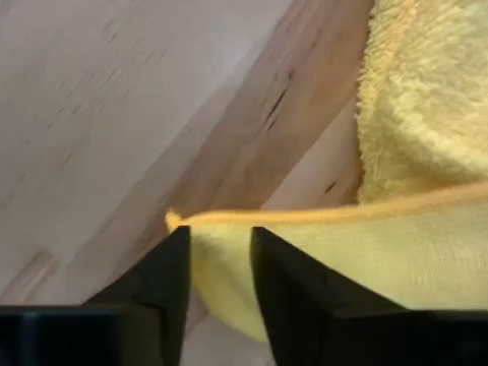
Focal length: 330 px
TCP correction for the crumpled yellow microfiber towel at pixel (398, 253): 6.0 centimetres to the right; 0.5 centimetres down
